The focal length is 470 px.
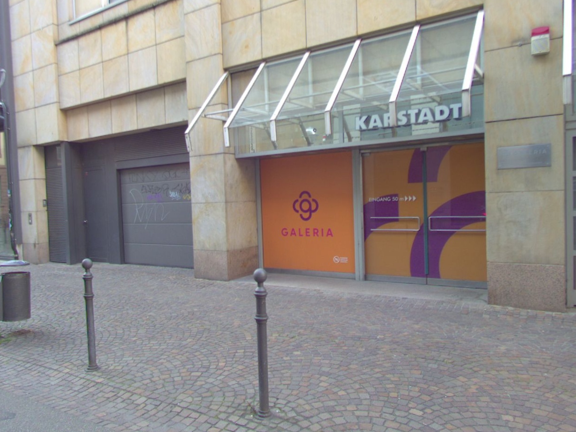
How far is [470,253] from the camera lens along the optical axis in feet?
24.6

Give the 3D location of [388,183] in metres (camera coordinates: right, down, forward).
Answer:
(1.68, -0.54, 8.14)

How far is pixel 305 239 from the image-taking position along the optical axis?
353 inches

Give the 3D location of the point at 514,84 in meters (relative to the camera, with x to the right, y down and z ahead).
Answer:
(2.84, -1.61, 6.20)

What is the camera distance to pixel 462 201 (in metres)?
7.56

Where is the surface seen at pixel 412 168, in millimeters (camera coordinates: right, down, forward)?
(2024, -757, 7913)

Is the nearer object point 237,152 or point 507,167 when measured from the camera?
point 507,167

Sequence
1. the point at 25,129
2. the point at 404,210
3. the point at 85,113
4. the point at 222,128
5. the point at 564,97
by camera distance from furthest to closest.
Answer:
the point at 25,129 > the point at 85,113 > the point at 222,128 > the point at 404,210 > the point at 564,97

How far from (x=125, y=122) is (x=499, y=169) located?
762 cm

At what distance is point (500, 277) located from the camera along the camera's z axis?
20.8ft

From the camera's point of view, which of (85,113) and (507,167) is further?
(85,113)

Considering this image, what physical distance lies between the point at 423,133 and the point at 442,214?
1.42 metres

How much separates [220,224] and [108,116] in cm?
416

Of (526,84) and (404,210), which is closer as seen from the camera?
(526,84)

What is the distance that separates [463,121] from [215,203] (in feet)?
14.4

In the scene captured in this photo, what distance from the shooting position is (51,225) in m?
12.0

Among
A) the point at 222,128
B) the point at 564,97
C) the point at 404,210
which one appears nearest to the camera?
the point at 564,97

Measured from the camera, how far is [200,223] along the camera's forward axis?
8.93 m

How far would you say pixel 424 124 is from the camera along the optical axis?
23.5 ft

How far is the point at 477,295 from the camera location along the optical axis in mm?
7080

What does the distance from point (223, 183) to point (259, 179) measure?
3.26 ft

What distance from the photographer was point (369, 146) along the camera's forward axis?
8.19 metres

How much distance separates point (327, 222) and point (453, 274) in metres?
2.29
